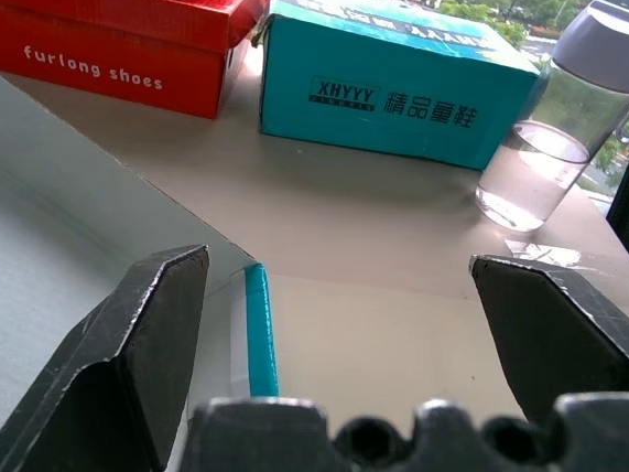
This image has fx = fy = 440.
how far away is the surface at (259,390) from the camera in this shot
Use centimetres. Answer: 14.6
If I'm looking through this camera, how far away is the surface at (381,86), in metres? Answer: 0.320
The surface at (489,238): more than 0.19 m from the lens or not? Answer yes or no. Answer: yes
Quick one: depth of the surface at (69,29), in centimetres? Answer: 28.5
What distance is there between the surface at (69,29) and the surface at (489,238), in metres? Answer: 0.316
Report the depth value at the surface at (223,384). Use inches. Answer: 6.0
